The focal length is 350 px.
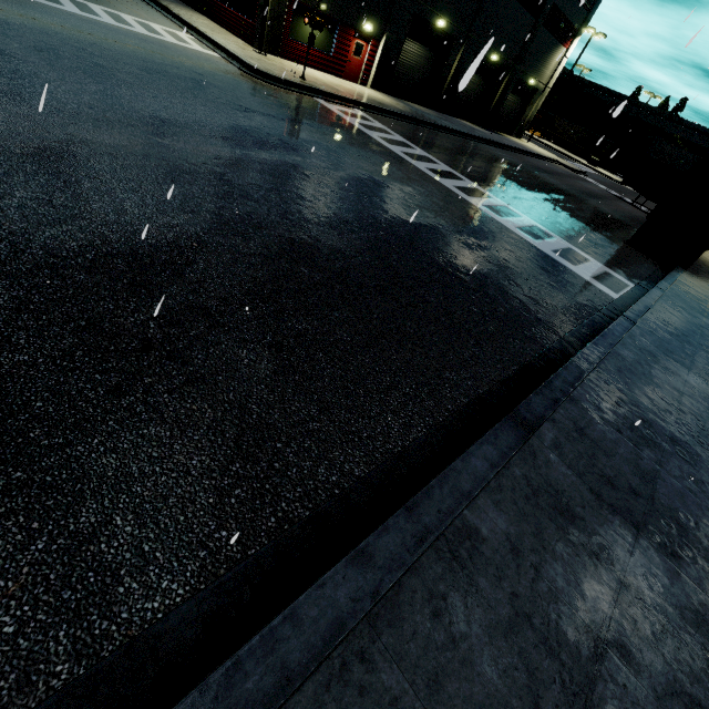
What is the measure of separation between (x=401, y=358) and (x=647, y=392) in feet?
14.2

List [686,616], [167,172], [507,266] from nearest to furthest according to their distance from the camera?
[686,616], [167,172], [507,266]

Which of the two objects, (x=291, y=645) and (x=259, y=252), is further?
(x=259, y=252)

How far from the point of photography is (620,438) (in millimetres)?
4547

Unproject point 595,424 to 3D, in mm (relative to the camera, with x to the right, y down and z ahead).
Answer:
(3098, 905, 4559)

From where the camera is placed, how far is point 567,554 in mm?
3021

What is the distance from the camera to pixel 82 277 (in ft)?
12.1

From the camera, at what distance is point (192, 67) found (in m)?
11.9

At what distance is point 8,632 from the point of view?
6.00 ft

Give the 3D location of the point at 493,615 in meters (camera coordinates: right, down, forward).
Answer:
(0.96, 1.81, 2.46)

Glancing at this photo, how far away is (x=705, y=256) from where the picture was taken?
21.7 meters

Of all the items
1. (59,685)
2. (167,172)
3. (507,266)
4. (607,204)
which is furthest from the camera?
(607,204)

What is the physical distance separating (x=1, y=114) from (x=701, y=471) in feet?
37.0

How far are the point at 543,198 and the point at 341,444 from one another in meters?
19.2

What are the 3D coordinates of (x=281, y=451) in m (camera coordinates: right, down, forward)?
(-0.63, 0.84, 3.08)

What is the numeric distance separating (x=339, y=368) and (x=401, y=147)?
13.6m

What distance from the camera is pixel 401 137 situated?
16.0 metres

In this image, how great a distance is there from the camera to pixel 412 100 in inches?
1070

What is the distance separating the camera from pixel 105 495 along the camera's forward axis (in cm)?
240

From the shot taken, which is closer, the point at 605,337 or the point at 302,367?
the point at 302,367

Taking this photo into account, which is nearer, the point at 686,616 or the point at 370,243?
the point at 686,616

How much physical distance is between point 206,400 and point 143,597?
4.89ft

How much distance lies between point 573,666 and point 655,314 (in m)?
9.67
